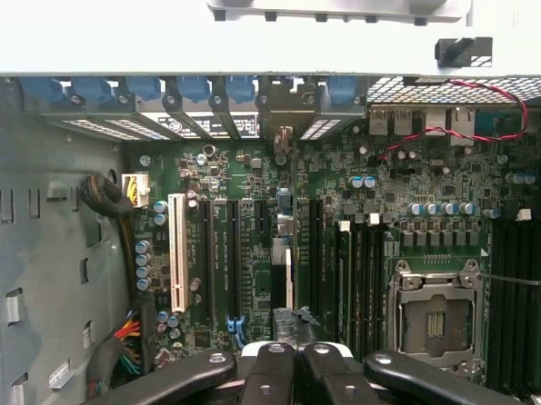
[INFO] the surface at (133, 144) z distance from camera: 26.4 centimetres.
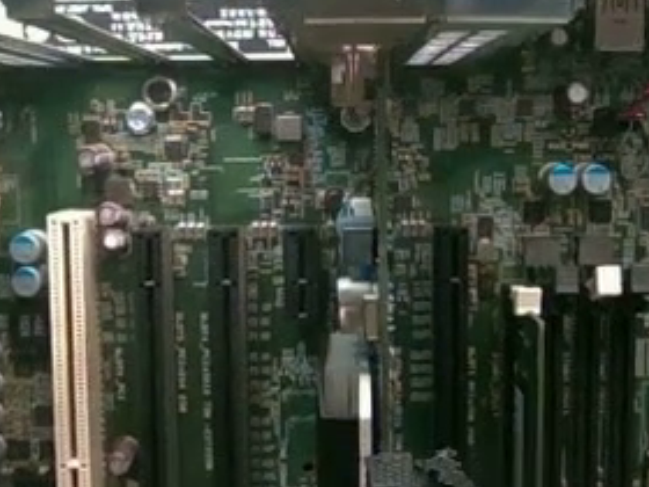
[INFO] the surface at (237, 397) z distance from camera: 25.9 centimetres.
